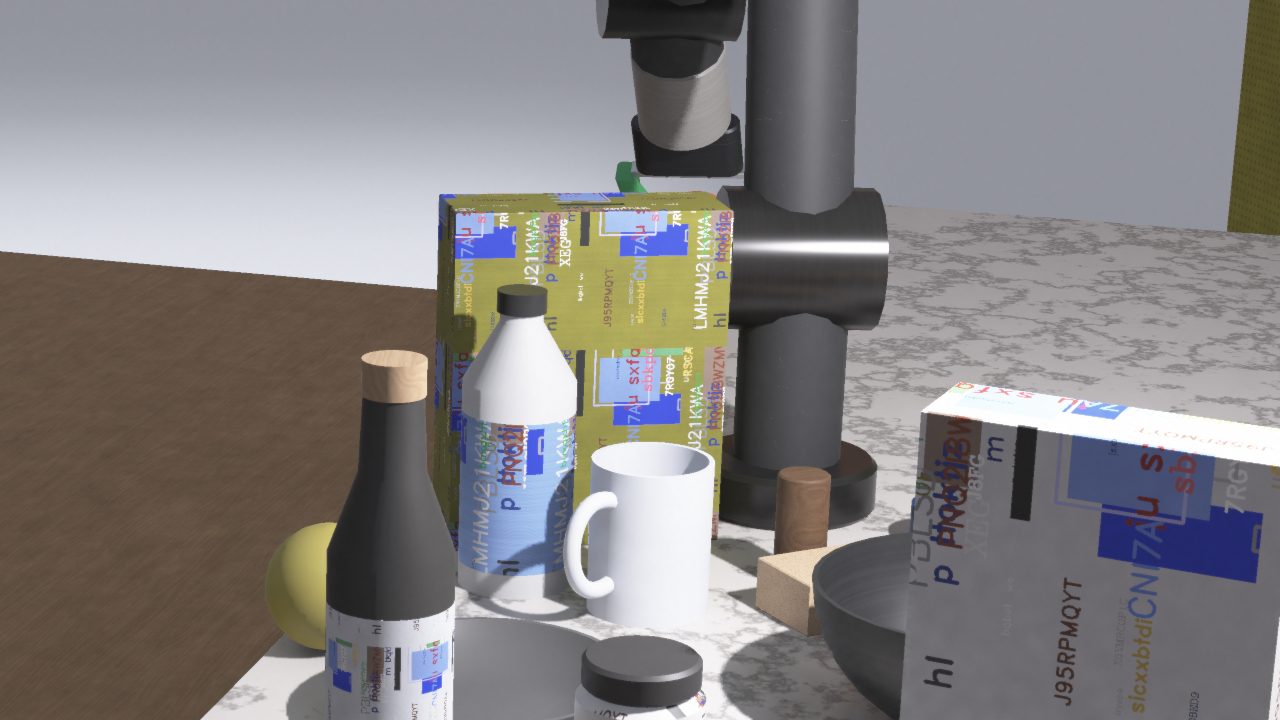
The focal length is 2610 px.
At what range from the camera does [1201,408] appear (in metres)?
2.04

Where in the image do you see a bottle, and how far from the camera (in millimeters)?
(516, 455), 1538 millimeters

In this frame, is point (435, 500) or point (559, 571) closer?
point (435, 500)

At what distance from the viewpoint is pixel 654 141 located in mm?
2033

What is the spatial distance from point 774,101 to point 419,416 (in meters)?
0.56

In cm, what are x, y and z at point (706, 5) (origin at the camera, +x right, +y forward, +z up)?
(4.9, 190.9, 25.9)

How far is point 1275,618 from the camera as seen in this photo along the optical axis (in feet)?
3.63

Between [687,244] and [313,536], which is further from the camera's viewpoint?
[687,244]

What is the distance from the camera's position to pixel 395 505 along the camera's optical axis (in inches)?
46.80

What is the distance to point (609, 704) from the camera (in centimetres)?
117.2

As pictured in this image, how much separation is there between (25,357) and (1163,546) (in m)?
4.51

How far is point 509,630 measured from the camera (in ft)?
4.75

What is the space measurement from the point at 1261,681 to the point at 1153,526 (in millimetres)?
80

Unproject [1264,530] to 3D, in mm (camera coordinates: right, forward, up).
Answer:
(263, 1101, -72)

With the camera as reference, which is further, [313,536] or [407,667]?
[313,536]

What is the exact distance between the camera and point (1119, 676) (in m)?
1.14

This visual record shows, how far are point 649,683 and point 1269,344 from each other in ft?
4.03

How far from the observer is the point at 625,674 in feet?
3.82
